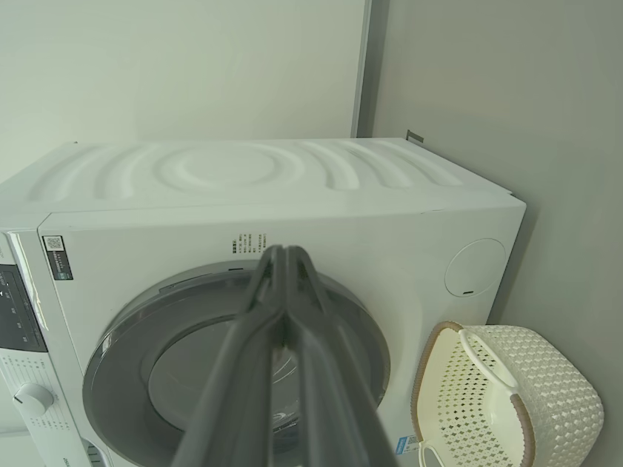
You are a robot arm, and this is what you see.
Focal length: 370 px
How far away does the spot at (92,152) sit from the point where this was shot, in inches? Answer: 21.8 inches
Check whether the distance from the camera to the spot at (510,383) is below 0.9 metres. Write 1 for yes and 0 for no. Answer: 1
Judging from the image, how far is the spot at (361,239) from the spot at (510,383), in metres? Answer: 0.240 metres
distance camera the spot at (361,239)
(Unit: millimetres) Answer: 476 millimetres
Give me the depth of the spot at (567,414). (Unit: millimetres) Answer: 440 millimetres
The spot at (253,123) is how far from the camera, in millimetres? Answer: 940 millimetres
